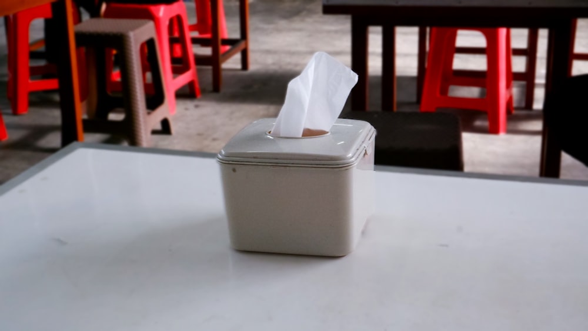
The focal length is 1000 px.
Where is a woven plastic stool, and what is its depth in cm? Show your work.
Location: (129, 76)
Opposite edges: (109, 19), (139, 145)
Size in the image = sqrt((139 - 109)**2 + (145 - 19)**2) = 130 px
True size ~ 53.9 cm
Distance from the camera = focal length * true size / size in the image = 1000 * 53.9 / 130 = 414.6 cm
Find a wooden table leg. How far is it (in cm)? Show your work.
Location: (552, 80)
Opposite edges: (547, 176), (561, 20)
Size in the image = sqrt((561 - 547)**2 + (176 - 20)**2) = 157 px
True size ~ 53.7 cm
Distance from the camera = focal length * true size / size in the image = 1000 * 53.7 / 157 = 342.0 cm
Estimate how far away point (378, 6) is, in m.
3.432
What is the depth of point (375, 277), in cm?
183.5
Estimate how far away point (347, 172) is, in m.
1.832
